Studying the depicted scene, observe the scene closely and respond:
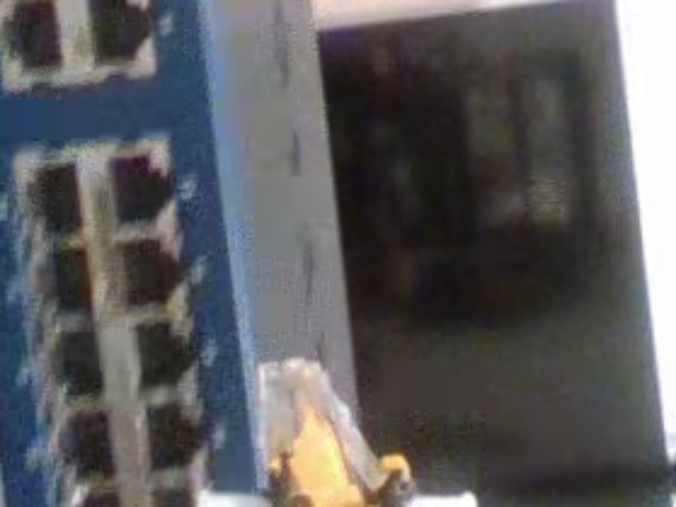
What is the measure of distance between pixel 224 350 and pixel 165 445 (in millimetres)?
19

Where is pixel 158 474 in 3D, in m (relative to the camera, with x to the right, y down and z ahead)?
(-0.030, 0.037, 0.247)

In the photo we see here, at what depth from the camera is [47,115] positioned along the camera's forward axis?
242 mm

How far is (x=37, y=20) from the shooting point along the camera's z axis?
241 mm

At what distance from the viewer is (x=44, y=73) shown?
24.1 centimetres

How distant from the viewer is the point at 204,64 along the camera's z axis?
9.47 inches

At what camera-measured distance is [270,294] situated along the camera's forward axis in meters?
0.278

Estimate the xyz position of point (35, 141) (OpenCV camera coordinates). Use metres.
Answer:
(-0.050, -0.018, 0.242)

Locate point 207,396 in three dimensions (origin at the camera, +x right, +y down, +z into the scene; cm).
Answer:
(-2.2, 2.4, 24.5)

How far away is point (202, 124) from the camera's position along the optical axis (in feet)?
0.791

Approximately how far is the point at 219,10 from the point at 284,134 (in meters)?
0.082

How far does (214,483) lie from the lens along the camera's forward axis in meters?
0.245

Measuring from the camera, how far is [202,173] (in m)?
0.242

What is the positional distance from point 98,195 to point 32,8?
0.032m

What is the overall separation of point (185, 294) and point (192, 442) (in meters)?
0.025

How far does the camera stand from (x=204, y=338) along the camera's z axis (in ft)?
0.801
